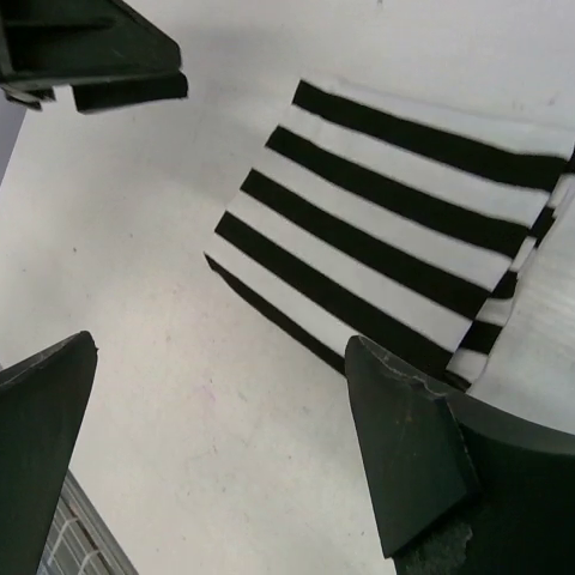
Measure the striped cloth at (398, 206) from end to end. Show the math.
Actual span ≈ 18.9 cm
Edges: (319, 356), (450, 109)
Span in pixels = √((450 - 319)² + (356 - 109)²) = 280 px
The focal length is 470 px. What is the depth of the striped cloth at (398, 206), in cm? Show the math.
Distance = focal length · actual span / span in pixels = 470 · 18.9 / 280 = 31.7 cm
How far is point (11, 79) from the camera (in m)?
0.214
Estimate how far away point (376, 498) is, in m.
0.118
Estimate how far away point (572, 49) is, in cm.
27.0
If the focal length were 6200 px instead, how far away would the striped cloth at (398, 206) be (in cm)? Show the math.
Distance = focal length · actual span / span in pixels = 6200 · 18.9 / 280 = 418.5 cm
